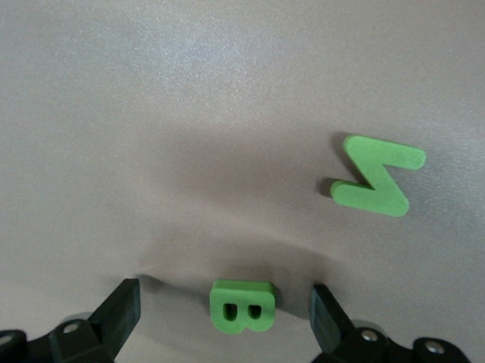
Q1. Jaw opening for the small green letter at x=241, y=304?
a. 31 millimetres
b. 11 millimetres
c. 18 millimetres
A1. a

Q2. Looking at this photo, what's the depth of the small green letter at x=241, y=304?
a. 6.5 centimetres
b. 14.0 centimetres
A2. b

